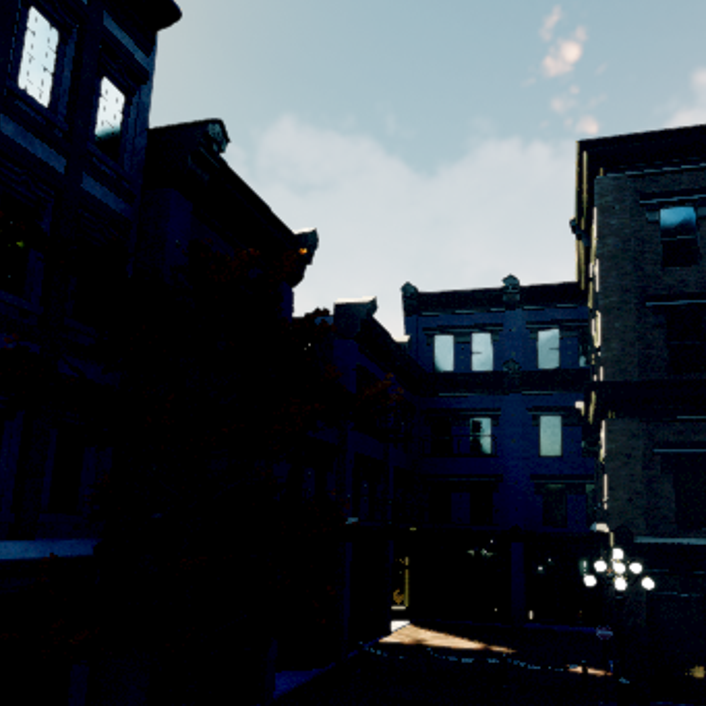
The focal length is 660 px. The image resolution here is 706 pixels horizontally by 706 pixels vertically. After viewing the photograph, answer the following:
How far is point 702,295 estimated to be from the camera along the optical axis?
17.3m

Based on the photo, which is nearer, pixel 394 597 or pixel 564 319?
pixel 394 597

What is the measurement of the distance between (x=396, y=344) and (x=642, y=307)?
9951mm

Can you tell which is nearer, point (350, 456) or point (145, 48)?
point (145, 48)

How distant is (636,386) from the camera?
16963mm

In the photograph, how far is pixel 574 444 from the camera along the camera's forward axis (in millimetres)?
28430

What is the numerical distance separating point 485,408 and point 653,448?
43.1 feet

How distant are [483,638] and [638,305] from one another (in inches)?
570

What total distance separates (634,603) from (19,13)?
17.4 m

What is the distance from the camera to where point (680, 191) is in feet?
59.8

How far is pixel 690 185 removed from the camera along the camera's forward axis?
18.4 m

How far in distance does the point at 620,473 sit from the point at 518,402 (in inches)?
496

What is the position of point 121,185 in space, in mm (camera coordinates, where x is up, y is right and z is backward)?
(2858, -3964, -11790)

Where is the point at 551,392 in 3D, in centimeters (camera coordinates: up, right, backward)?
(-182, 894, -2912)

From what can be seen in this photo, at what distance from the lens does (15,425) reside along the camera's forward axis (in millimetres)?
9541

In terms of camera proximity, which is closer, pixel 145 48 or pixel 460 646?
pixel 145 48

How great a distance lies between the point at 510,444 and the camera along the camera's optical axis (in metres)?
29.1

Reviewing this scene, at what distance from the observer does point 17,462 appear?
951 centimetres

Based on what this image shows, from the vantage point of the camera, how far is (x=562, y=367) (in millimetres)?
29436

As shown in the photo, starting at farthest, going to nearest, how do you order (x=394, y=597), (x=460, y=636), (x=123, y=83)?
(x=394, y=597)
(x=460, y=636)
(x=123, y=83)

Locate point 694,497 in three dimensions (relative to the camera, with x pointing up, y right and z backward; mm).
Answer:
(-3746, 8795, -16458)

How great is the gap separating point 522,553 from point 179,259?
69.5 ft

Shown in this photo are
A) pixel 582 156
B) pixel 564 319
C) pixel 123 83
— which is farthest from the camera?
pixel 564 319
